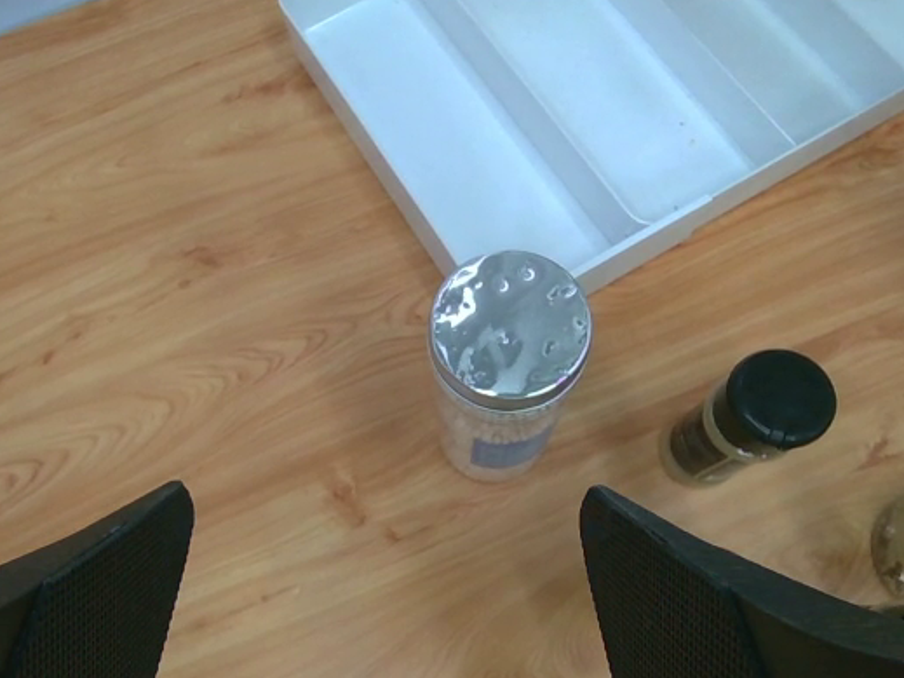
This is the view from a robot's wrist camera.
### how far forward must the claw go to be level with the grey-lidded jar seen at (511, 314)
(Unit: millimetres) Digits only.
99

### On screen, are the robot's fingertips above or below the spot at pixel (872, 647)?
above

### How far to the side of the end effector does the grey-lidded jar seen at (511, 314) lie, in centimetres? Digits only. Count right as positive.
4.3

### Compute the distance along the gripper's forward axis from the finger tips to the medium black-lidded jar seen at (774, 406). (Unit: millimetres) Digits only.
92

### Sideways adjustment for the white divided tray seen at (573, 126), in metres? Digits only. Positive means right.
0.114

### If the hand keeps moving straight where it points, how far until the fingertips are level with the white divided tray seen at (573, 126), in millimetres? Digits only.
328

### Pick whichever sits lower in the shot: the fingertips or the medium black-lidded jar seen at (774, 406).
the fingertips

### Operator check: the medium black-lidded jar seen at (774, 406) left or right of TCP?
right

